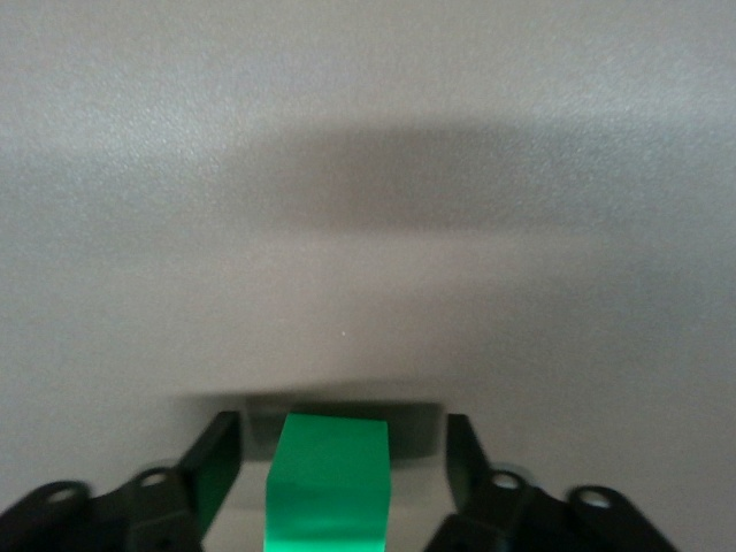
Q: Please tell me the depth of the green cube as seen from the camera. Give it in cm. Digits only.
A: 12.2
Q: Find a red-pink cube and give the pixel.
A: red-pink cube not found
